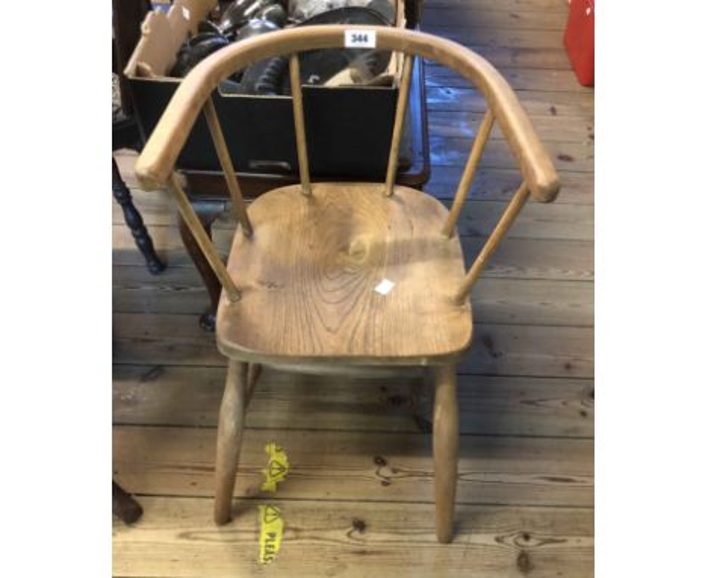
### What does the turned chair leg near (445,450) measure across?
29 mm

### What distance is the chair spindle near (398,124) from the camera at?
1142 mm

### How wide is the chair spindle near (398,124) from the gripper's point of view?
13 mm

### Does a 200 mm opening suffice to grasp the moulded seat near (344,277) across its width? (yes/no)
no

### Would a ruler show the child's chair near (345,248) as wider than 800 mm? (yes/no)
no

